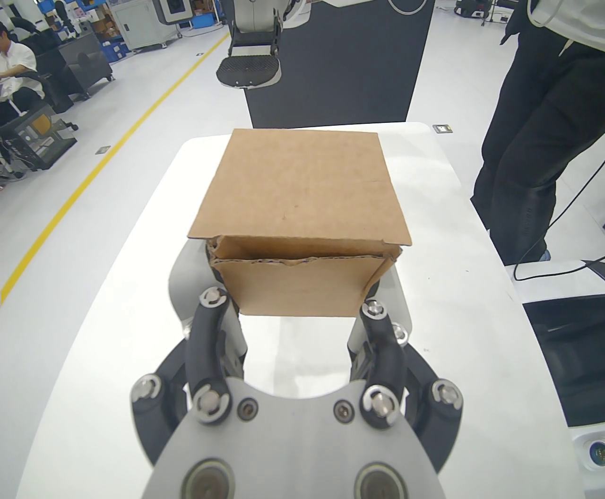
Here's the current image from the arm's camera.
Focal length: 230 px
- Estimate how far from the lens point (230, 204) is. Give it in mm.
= 91
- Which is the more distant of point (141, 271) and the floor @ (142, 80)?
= floor @ (142, 80)
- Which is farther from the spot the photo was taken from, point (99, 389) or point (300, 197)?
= point (99, 389)
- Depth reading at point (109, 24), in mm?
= 4467
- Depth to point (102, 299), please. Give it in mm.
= 333
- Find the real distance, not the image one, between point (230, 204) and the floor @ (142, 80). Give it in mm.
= 4543
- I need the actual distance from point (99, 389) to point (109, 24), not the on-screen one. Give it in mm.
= 7859
